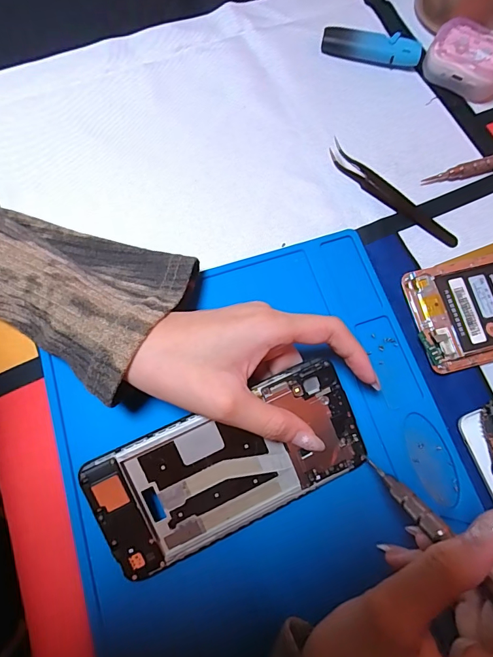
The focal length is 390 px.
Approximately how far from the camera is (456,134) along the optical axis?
0.31 metres

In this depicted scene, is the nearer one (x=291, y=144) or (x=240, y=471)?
(x=240, y=471)

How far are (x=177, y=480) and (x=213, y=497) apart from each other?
2.3 centimetres

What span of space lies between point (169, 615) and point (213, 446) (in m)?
0.10

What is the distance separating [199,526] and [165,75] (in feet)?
1.11

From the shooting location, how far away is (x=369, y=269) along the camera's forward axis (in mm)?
279

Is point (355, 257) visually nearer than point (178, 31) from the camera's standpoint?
Yes

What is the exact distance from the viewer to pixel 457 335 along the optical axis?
25.9 cm

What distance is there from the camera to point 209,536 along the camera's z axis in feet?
0.74

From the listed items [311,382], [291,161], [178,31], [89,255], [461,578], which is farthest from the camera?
[178,31]

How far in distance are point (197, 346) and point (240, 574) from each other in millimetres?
137

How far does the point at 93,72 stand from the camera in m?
0.32

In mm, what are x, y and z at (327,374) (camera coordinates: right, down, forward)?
(47, 27, 227)

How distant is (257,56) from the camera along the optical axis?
33.3 cm

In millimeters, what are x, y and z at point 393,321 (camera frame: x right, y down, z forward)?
(100, -4, 266)

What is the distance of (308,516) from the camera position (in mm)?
236

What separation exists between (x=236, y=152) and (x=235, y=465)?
230 mm

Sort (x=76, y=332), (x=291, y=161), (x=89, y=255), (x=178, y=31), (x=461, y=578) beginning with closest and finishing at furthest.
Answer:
(x=461, y=578)
(x=76, y=332)
(x=89, y=255)
(x=291, y=161)
(x=178, y=31)

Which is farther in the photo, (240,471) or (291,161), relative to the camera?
(291,161)

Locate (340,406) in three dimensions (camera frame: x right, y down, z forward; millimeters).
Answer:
(55, 45, 230)

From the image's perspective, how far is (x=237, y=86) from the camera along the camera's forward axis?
0.32 m

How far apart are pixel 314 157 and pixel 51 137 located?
20.9cm

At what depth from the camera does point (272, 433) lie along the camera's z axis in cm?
21.0
